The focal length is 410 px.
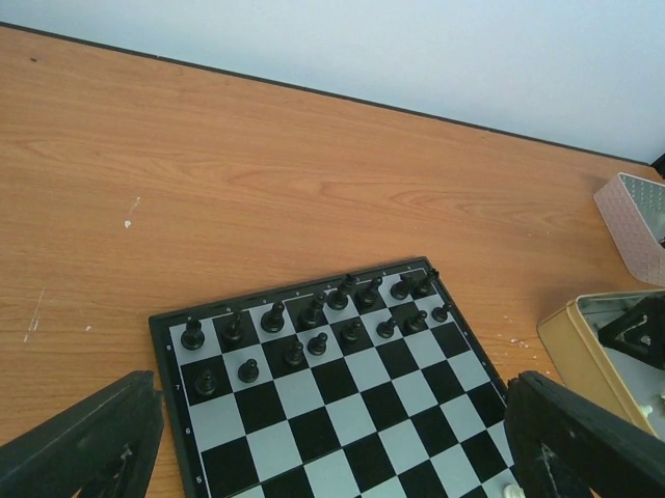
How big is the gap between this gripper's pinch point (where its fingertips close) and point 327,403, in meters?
0.23

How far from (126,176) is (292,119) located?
0.23m

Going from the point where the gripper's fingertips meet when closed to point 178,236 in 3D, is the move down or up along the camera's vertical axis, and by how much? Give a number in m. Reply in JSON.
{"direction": "up", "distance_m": 0.048}

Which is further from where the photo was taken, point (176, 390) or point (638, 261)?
point (638, 261)

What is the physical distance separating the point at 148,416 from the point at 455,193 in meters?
0.52

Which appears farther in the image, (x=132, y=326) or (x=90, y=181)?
(x=90, y=181)

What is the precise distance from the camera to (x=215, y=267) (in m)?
0.38

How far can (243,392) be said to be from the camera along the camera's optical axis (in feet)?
0.98

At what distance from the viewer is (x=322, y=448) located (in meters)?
0.29

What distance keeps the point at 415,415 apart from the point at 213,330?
0.18 meters

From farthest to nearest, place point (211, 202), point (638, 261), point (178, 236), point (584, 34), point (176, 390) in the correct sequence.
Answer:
point (584, 34) > point (638, 261) > point (211, 202) > point (178, 236) > point (176, 390)

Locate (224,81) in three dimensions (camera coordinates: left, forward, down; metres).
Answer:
(0.143, 0.553, -0.231)

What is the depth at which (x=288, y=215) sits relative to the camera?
1.442ft

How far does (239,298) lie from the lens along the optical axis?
34.8 cm

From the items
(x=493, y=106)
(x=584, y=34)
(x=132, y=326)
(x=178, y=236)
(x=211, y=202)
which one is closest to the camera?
(x=132, y=326)

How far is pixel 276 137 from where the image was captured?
1.681 feet

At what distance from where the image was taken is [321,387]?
0.32 m

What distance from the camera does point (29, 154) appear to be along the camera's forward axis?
393 millimetres

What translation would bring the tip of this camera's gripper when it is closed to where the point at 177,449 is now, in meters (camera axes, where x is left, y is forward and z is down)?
(0.102, 0.172, 0.098)

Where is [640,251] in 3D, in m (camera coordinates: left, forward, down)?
(-0.421, 0.543, 0.002)

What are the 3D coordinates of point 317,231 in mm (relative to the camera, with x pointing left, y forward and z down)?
(13, 438, -20)

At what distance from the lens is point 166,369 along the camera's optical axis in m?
0.29

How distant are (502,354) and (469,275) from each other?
0.312 feet

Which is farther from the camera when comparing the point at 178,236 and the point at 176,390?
the point at 178,236

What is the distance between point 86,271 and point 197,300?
0.310ft

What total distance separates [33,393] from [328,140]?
0.41 meters

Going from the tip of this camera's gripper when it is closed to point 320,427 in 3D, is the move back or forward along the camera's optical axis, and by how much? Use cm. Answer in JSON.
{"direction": "forward", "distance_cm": 20.5}
